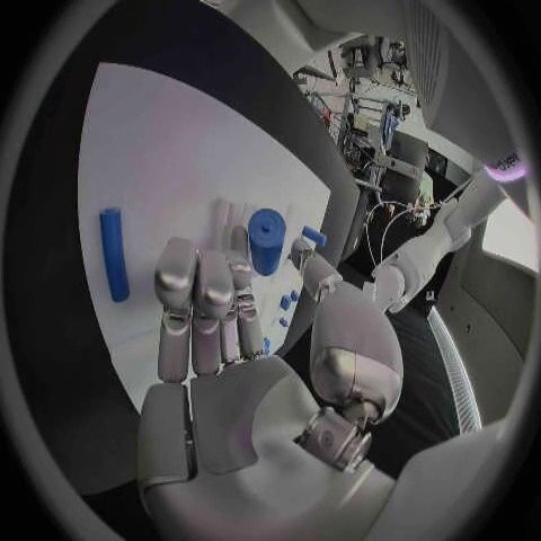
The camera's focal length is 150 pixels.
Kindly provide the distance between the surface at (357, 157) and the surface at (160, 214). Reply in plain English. Best guess: 1525 millimetres.
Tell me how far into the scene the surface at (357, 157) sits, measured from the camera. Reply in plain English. 1066 millimetres.
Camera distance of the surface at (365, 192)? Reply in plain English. Close to 1115 millimetres.
